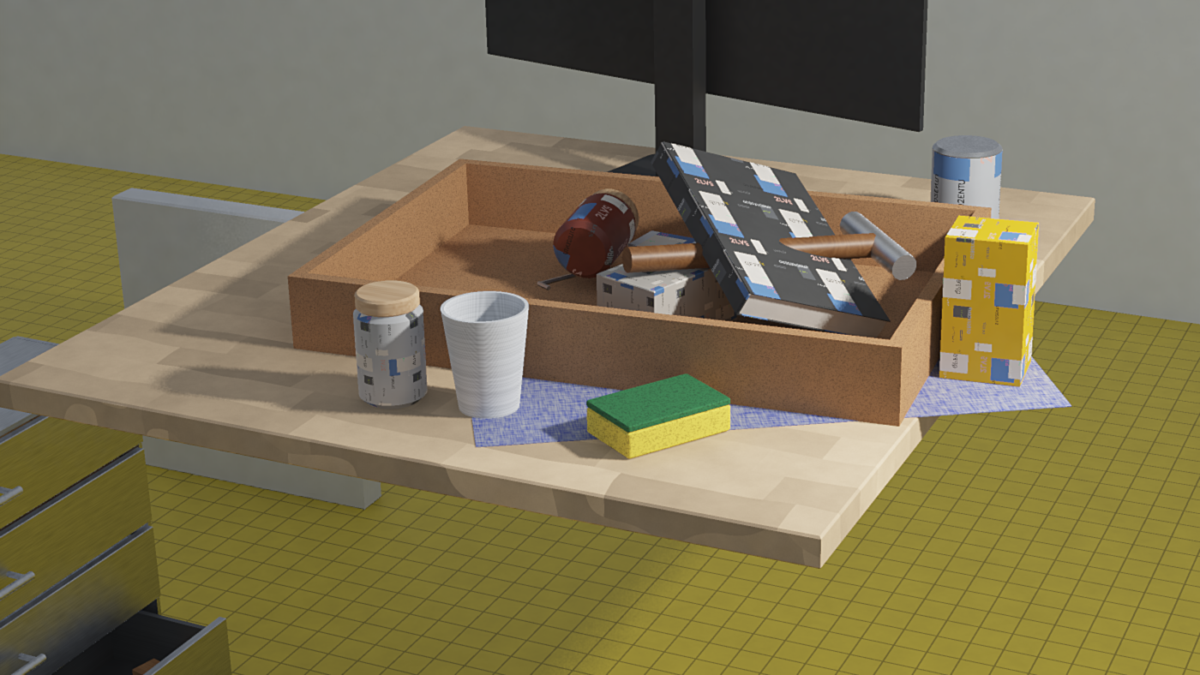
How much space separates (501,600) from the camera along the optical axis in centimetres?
350.7

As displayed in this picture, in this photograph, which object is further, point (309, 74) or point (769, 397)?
point (309, 74)

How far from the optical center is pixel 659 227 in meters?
2.282

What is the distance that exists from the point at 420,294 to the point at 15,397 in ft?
1.298

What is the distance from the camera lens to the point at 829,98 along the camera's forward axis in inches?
90.66

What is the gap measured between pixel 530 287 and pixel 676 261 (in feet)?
0.788

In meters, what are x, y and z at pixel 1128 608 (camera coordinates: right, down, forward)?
(0.866, 0.445, 3.432)

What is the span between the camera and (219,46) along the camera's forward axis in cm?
552.5

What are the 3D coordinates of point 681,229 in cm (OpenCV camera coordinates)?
(8.9, -11.7, 227.4)

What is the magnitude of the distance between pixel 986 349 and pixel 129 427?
2.588 feet

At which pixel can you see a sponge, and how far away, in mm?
[658,415], 1791 mm

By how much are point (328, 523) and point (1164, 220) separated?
196.4 centimetres

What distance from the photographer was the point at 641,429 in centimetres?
178.2

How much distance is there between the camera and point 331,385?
6.404ft

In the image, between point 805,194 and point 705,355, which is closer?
point 705,355

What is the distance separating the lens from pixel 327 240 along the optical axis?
2.336 metres

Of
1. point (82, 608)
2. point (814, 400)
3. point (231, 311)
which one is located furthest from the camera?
point (82, 608)

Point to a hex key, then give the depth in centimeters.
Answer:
[554,280], 218.2 centimeters

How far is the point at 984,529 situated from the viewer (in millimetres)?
3703
